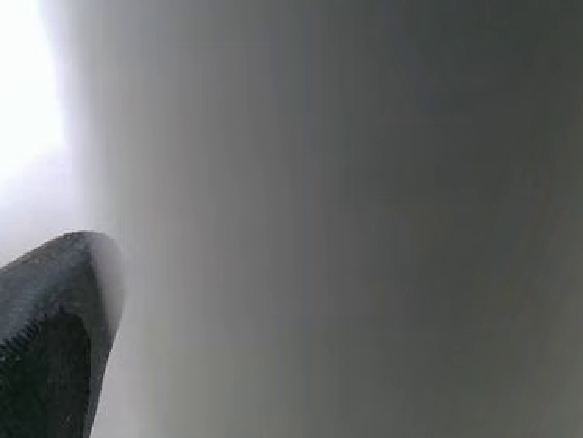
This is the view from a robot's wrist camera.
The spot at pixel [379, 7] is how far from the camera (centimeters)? 4.4
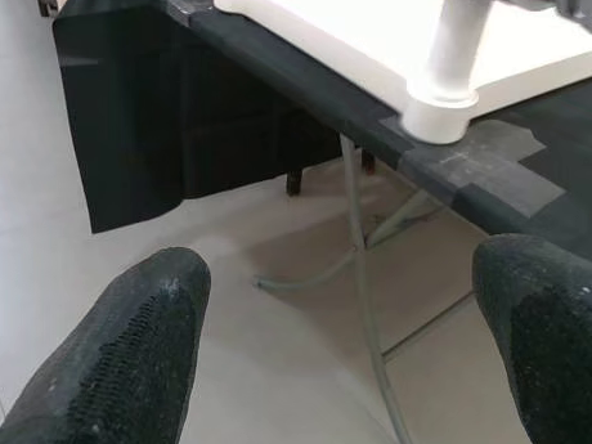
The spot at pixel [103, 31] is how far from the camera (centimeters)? 80.9
